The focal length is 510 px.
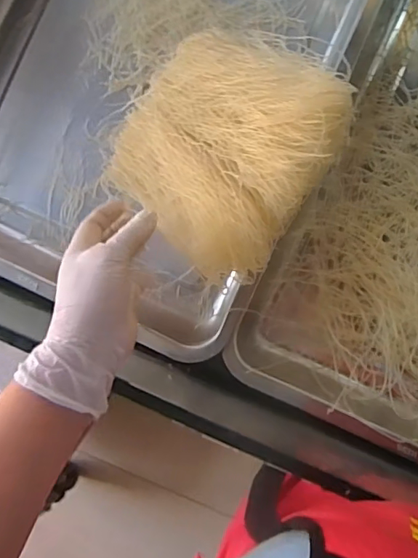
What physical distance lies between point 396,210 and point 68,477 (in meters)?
1.09

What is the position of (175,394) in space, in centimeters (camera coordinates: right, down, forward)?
(-2.7, 10.4, 49.5)

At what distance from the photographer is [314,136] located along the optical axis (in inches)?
15.09

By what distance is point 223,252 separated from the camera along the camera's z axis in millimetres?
415

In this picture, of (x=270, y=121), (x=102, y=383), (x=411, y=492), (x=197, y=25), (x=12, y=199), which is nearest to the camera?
(x=102, y=383)

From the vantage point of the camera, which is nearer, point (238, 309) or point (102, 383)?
point (102, 383)

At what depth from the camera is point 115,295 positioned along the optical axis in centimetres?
37.2

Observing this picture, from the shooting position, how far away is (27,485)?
0.34m

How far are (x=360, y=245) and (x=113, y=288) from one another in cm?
25.3

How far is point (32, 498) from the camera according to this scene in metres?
0.35

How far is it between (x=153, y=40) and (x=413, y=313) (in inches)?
15.39

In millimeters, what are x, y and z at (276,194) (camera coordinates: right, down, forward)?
(57, -70, 404)

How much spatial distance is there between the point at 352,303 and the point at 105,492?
1048 mm

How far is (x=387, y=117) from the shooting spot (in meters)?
0.48

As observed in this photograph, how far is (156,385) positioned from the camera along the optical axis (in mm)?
491

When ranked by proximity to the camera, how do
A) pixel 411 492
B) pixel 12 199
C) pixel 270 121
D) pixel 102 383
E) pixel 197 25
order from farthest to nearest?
pixel 12 199, pixel 197 25, pixel 411 492, pixel 270 121, pixel 102 383

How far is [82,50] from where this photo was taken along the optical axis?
55.7 cm

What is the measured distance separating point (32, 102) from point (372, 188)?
0.38m

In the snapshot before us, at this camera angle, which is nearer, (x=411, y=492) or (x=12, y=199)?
(x=411, y=492)

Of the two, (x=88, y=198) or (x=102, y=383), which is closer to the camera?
(x=102, y=383)

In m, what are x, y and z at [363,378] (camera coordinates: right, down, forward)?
(0.157, 0.098, 0.504)

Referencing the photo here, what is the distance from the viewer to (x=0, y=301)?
50.4 cm

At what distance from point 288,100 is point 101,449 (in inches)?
44.78
